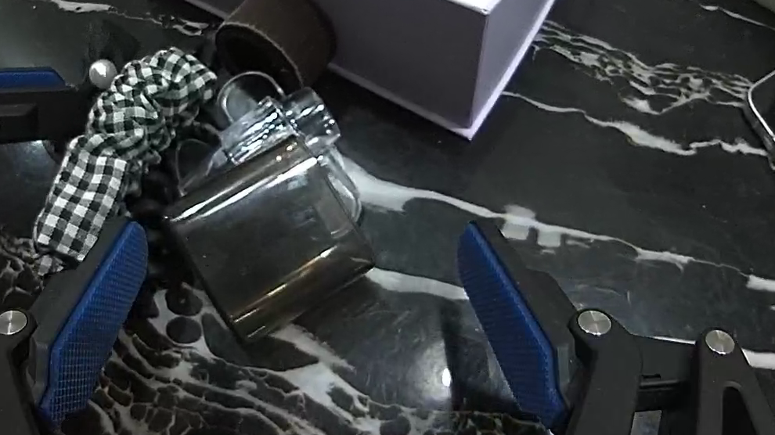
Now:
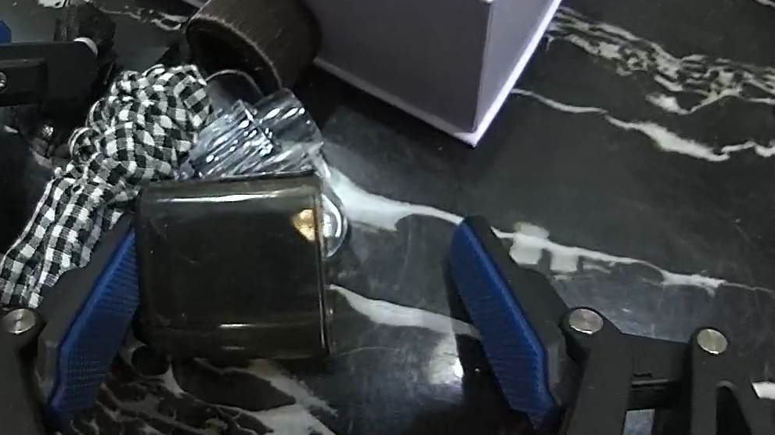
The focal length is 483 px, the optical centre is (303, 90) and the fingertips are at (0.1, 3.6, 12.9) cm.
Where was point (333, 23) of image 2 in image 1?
[346, 31]
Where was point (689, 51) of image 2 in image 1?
[662, 59]
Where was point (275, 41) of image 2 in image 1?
[300, 46]
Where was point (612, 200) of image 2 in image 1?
[591, 187]
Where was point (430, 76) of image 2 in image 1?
[431, 79]
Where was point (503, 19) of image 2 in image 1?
[497, 29]
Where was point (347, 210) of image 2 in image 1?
[360, 193]
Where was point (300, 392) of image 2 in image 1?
[322, 352]
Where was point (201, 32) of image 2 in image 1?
[231, 37]
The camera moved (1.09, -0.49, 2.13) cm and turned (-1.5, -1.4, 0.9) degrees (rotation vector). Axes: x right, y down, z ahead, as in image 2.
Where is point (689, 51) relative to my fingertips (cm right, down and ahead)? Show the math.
Same point in image 1: (662, 59)
Lens distortion: too large to triangulate
Depth ≈ 14.8 cm
Right of the camera ≈ 15.5 cm
Down from the camera ≈ -1.6 cm
From the fingertips = (right, down, depth) - fingertips = (15.5, -1.6, 14.8) - (0.1, 3.6, 12.9) = (15.4, -5.2, 1.9) cm
Between the fingers? no
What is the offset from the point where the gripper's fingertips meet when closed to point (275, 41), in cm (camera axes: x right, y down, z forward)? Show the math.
Same point in image 1: (300, 46)
Lens distortion: small
With the camera's turn undone = (300, 46) rotated by (1.5, 1.4, -0.9) degrees = (311, 33)
Parallax in x = 311 - 275 = 36 px
Pixels from centre = 311 - 303 = 8 px
Depth = (focal length × move right - pixels from centre × move ahead) / parallax = (483 × 1.09 - 8 × 2.13) / 36 = (526.47 - 17.04) / 36 = 509.43 / 36 = 14.2 cm
Right of the camera = (x - centre x) × depth / focal length = (275 - 303) × 14.2 / 483 = -0.8 cm
Down from the camera = (y - centre y) × depth / focal length = (41 - 90) × 14.2 / 483 = -1.4 cm
From the fingertips = (right, down, depth) - fingertips = (-0.8, -1.4, 14.2) - (0.1, 3.6, 12.9) = (-0.9, -5.0, 1.3) cm
Between the fingers? no
